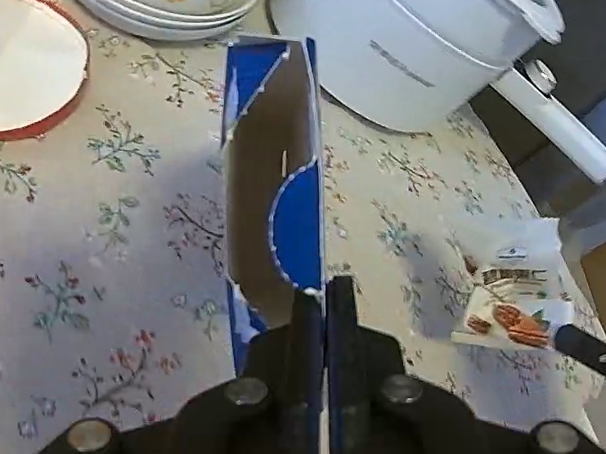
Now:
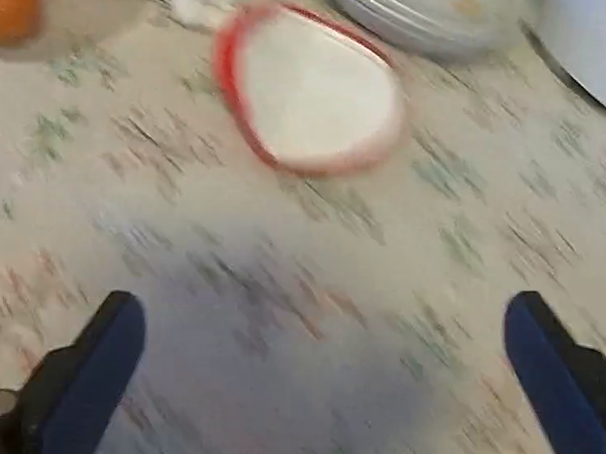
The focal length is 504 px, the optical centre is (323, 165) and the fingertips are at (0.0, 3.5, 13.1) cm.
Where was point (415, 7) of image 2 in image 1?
out of view
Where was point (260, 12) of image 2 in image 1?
out of view
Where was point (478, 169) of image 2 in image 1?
[156, 147]
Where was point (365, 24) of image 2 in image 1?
[86, 6]
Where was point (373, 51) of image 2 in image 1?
[81, 32]
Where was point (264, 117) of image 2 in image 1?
out of view
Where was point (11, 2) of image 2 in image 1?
out of view
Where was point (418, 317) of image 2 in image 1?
[56, 278]
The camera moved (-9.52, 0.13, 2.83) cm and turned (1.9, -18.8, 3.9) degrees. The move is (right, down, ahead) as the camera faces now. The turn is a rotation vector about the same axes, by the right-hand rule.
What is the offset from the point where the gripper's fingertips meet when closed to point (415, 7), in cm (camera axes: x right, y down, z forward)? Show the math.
Same point in image 1: out of view, so can't triangulate
Depth by eye ≈ 30.8 cm
Right of the camera ≈ 5.9 cm
Down from the camera ≈ -10.1 cm
Offset = (right, down, depth) − fingertips = (5.9, -10.1, 30.8) − (0.0, 3.5, 13.1) = (5.9, -13.6, 17.7) cm
Is that point where the fingertips would close? no
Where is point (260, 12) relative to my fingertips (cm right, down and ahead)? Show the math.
Same point in image 1: out of view, so can't triangulate
Depth by eye ≈ 29.9 cm
Right of the camera ≈ -3.9 cm
Down from the camera ≈ -9.4 cm
Offset = (right, down, depth) − fingertips = (-3.9, -9.4, 29.9) − (0.0, 3.5, 13.1) = (-3.9, -12.9, 16.8) cm
Is that point where the fingertips would close? no
